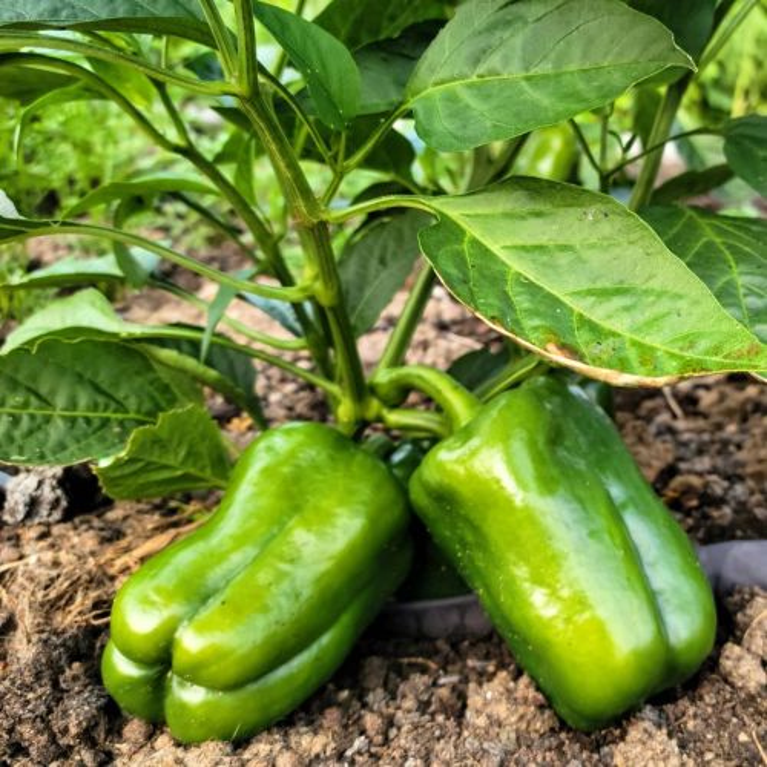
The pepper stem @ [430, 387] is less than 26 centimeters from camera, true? No.
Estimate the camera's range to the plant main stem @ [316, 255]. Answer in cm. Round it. 47 centimeters.
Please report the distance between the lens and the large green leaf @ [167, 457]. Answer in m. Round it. 0.49 meters.
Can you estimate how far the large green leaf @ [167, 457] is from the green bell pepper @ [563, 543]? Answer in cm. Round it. 13 centimeters.
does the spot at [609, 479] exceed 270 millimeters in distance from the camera Yes.
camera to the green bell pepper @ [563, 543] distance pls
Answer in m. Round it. 0.44 meters.
